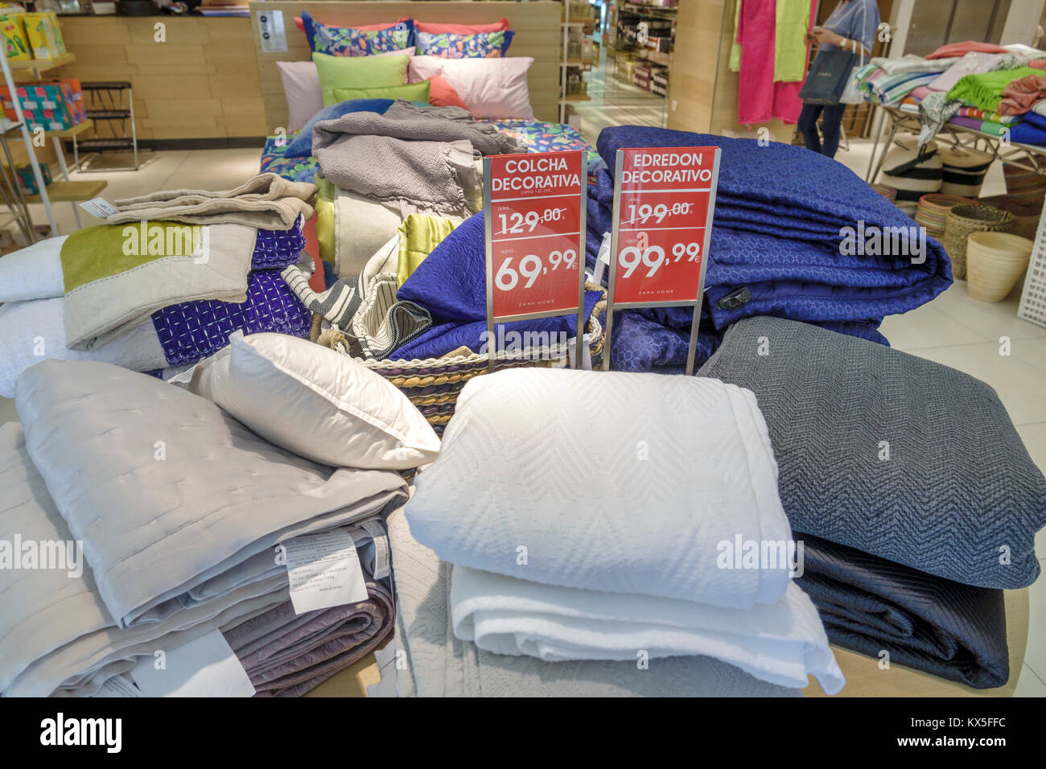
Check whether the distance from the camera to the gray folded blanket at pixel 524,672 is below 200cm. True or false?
True

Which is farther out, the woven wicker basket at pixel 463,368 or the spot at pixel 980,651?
The woven wicker basket at pixel 463,368

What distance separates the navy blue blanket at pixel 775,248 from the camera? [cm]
127.3cm

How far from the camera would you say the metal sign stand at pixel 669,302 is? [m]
1.216m

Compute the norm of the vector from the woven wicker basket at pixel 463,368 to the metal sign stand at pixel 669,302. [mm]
304mm

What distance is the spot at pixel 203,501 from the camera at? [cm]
85.3cm

